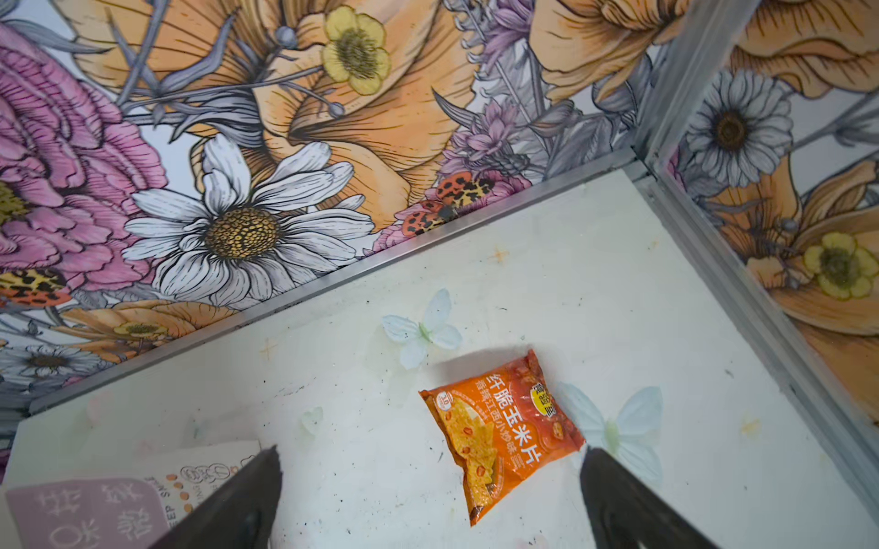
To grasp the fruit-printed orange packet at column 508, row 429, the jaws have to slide right.
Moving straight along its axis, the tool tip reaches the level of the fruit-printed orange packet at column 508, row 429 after 16 cm.
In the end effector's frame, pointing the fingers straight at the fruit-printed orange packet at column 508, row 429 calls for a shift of 8 cm right and 18 cm down.
